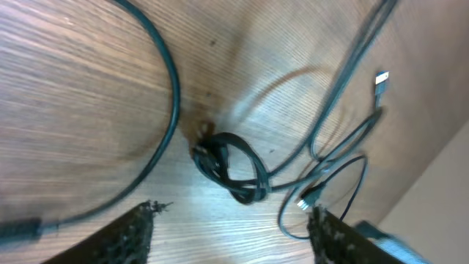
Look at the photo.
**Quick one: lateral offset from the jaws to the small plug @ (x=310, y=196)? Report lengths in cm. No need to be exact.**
12 cm to the right

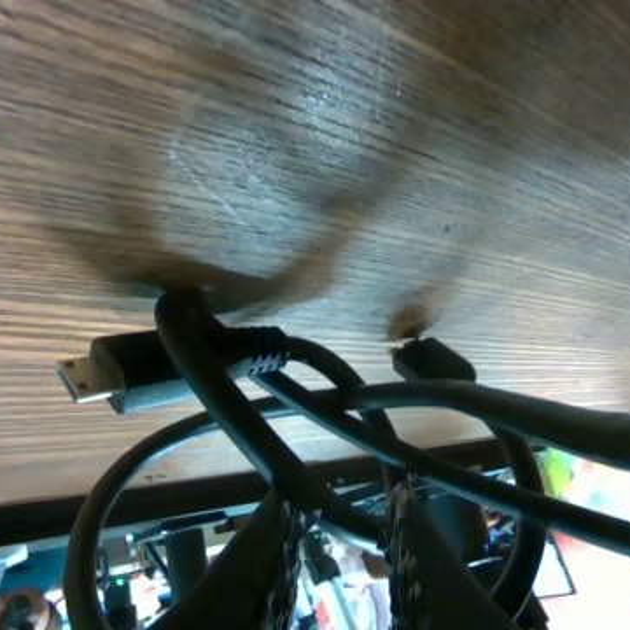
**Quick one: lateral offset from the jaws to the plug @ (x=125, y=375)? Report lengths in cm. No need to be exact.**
4 cm to the left

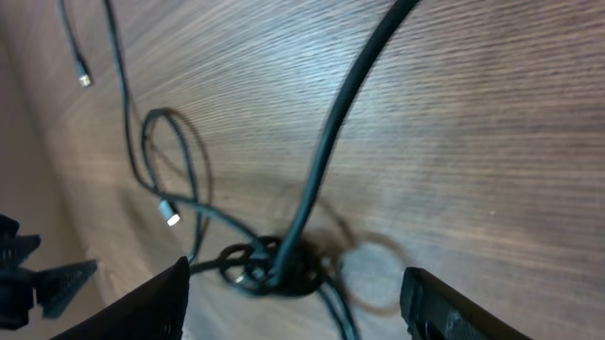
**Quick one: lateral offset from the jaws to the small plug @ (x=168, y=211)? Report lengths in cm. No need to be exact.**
14 cm to the left

